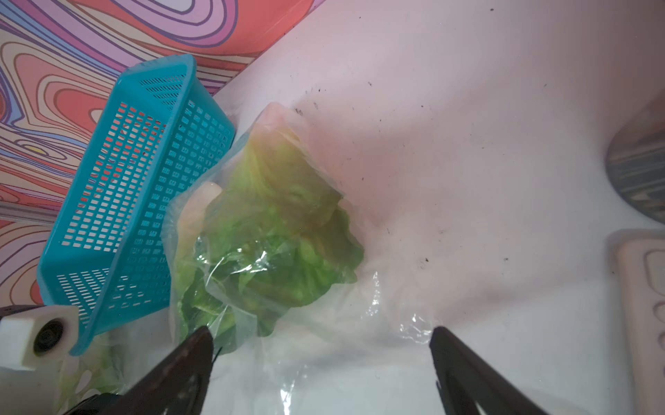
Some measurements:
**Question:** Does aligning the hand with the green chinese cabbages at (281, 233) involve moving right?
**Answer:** nope

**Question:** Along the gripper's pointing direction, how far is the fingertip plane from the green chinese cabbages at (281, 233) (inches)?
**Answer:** Close to 3.2 in.

